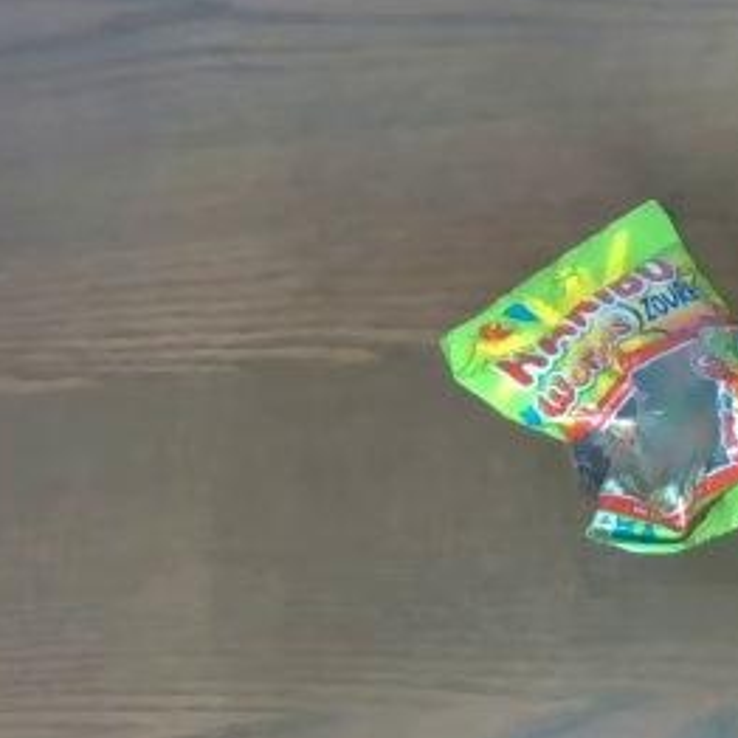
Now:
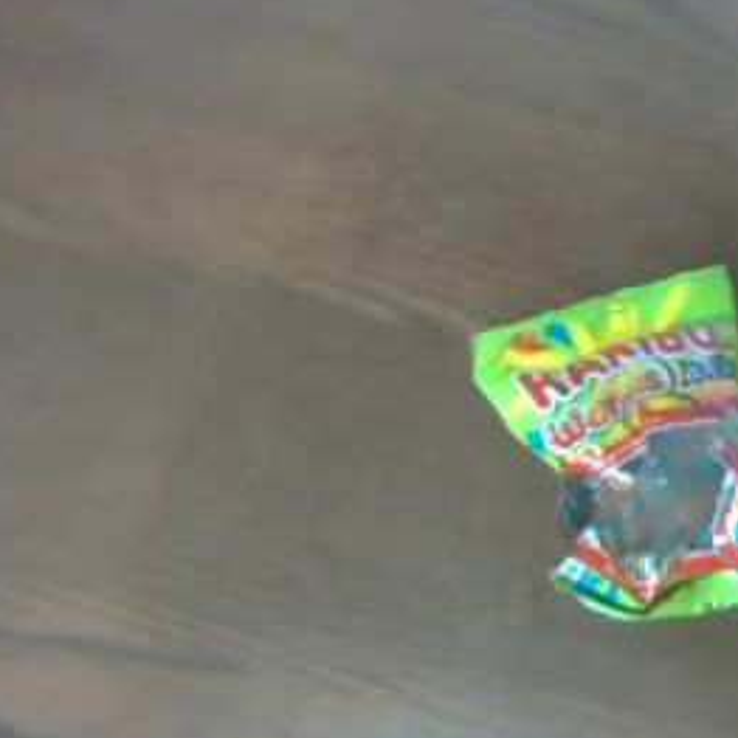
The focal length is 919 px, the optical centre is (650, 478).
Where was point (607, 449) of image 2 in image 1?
[599, 402]
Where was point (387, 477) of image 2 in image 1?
[411, 500]
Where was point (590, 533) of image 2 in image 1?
[610, 484]
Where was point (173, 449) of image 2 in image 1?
[211, 541]
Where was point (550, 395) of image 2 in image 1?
[531, 371]
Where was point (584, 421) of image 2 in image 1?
[569, 383]
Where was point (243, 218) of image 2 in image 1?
[204, 313]
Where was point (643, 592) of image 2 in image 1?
[677, 521]
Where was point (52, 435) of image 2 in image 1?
[101, 565]
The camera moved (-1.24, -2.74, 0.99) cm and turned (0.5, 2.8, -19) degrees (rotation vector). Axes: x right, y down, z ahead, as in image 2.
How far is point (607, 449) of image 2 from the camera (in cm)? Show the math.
In image 1: (599, 402)
Lens distortion: small
Corrected for the turn = (599, 402) rotated by (-0.5, -2.8, 19) degrees = (581, 390)
Shift in y = 390 − 449 = -59 px
Pixels from centre = 390 − 478 = -88 px
Depth = (focal length × move down − pixels from centre × move ahead) / shift = (919 × (-2.74) − (-88) × 0.99) / (-59) = (-2518.06 − (-87.12)) / (-59) = -2430.94 / (-59) = 41.2 cm
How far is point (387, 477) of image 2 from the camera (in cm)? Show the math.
In image 1: (411, 500)
Lens distortion: small
Corrected for the turn = (411, 500) rotated by (-0.5, -2.8, 19) degrees = (368, 421)
Shift in y = 421 − 477 = -56 px
Pixels from centre = 421 − 478 = -57 px
Depth = (focal length × move down − pixels from centre × move ahead) / shift = (919 × (-2.74) − (-57) × 0.99) / (-56) = (-2518.06 − (-56.43)) / (-56) = -2461.63 / (-56) = 44.0 cm
